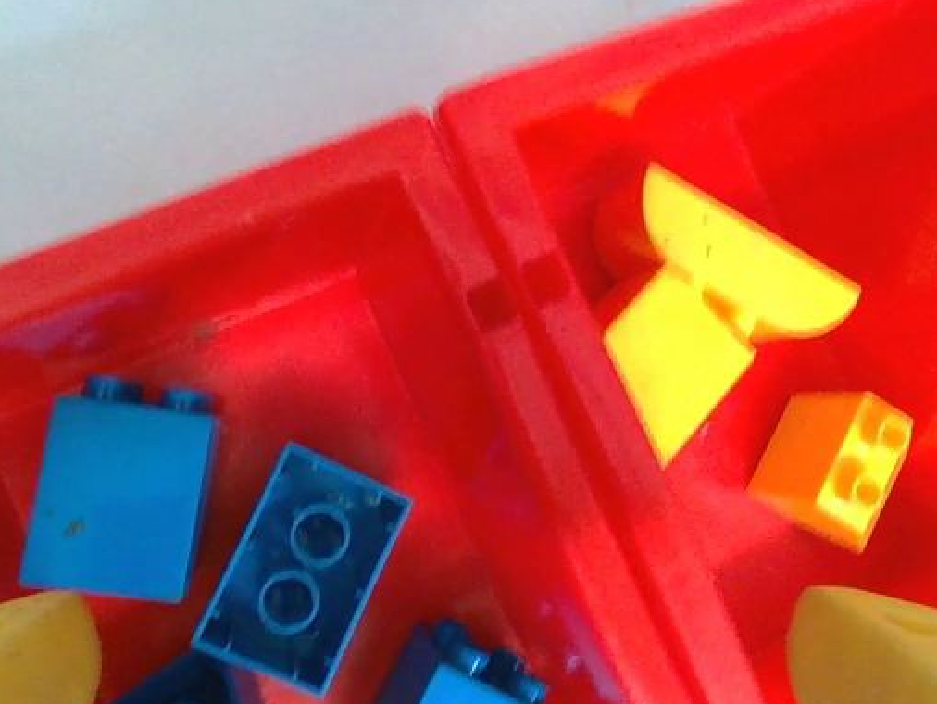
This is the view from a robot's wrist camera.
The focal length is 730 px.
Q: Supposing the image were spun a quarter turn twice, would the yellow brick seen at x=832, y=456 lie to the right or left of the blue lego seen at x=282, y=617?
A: Left.
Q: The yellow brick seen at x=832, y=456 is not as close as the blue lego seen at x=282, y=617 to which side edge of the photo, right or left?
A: Left.
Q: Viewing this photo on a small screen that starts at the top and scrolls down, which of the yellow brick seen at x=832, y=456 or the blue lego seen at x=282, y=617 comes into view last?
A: The blue lego.
